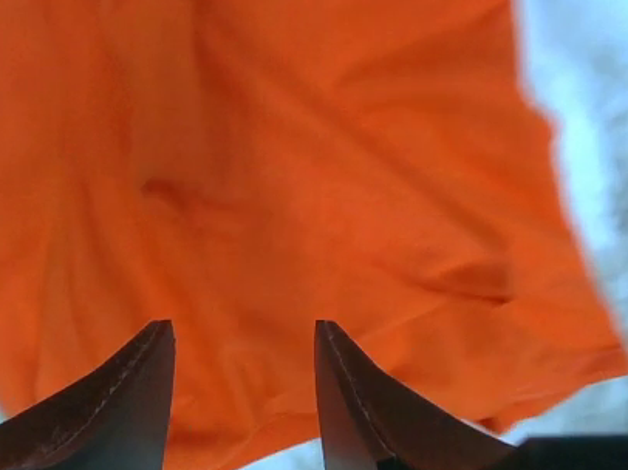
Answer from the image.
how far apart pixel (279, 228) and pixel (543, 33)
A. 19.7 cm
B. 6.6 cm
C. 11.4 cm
C
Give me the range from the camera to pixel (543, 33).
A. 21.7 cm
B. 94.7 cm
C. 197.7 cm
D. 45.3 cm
A
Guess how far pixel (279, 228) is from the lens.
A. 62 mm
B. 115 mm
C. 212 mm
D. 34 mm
C
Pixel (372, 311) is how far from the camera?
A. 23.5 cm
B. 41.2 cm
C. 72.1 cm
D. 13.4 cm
A
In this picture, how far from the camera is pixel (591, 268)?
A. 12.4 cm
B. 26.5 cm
B
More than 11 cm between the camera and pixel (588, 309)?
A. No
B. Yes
B
